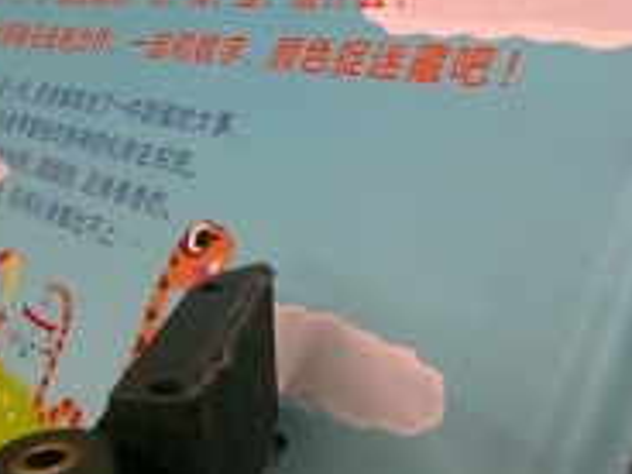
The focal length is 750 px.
Comparing pixel 619,87 and pixel 63,410, the smaller distance from the camera belongs to pixel 619,87.
Pixel 197,111 lies at roughly 6.2 inches from the camera.
In this photo, of pixel 111,376 and pixel 338,314, the one closer to the camera is pixel 338,314.
